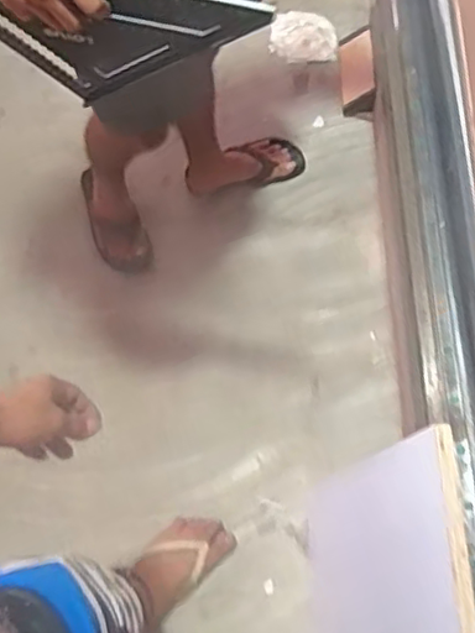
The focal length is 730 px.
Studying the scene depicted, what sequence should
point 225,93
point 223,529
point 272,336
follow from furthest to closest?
point 225,93 > point 272,336 > point 223,529

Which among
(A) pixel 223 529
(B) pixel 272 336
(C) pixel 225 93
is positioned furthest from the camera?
(C) pixel 225 93

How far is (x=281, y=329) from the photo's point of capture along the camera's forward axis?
1559 millimetres

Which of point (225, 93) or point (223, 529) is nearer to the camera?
point (223, 529)

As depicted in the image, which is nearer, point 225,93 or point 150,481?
point 150,481

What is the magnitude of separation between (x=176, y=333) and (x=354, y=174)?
21.31 inches

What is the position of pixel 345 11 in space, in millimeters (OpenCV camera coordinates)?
(293, -828, 1873)

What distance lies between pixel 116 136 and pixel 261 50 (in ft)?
2.105

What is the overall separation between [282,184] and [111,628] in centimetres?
112.2

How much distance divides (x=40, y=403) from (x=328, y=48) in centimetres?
137.6

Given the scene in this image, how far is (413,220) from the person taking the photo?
101.6cm

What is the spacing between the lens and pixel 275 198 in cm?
166.2

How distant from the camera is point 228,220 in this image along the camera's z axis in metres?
1.651

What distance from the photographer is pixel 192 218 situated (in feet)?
5.411

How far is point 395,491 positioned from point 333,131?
82.9 centimetres

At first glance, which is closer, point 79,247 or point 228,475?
point 228,475

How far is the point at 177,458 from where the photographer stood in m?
1.485

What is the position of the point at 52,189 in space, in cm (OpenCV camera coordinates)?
(-41.9, -29.0, 165.3)

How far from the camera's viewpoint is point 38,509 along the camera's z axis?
1.450 meters

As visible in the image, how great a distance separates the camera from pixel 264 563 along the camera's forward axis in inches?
55.70

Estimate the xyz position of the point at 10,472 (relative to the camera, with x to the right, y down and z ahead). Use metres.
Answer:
(-0.428, 0.290, 1.463)

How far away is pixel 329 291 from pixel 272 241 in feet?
0.586

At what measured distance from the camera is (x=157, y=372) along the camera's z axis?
5.064ft
